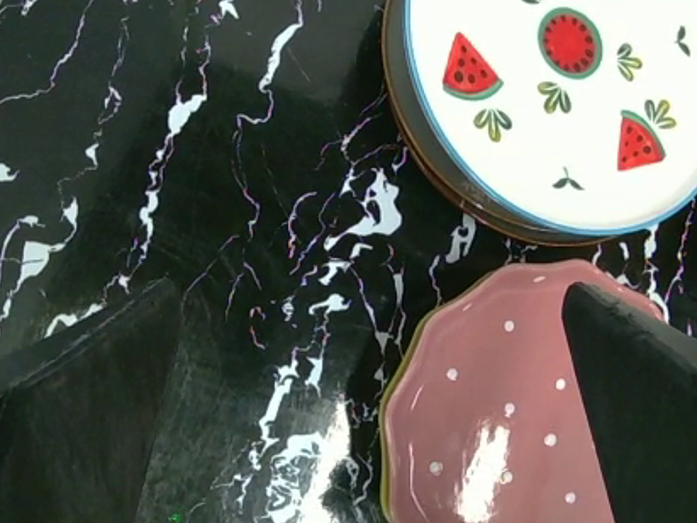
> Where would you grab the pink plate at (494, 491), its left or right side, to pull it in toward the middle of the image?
Left.
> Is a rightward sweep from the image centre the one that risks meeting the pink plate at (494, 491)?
Yes.
